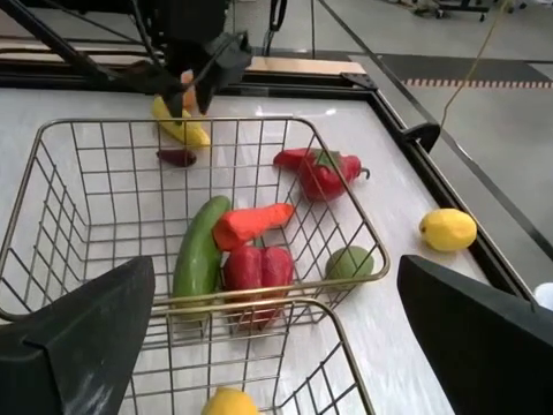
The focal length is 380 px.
(1) fingertips—the cucumber seen at (199, 255) distance (cm)? Answer in JSON.
Solution: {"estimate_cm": 26.4}
(2) Estimate depth: the lemon seen at (448, 228). Answer in cm. Answer in JSON.
Solution: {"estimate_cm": 44.5}
(3) My fingers vs the lemon seen at (448, 228): how far apart, left to right (cm)? Answer in JSON. Use signs: + is right.
Solution: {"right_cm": 23.5}
